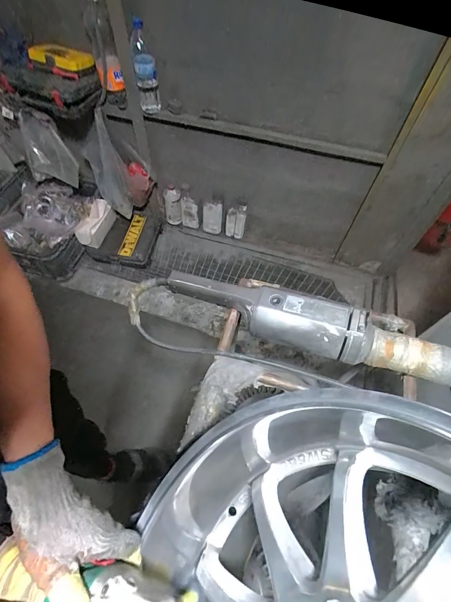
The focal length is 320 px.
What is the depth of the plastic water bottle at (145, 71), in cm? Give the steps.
Edges: (138, 17), (151, 114)
True size ≈ 32.7 cm
Apparent size = √((151 - 138)² + (114 - 17)²) = 98 px
Distance from the camera = focal length × true size / apparent size = 320 × 32.7 / 98 = 106.8 cm
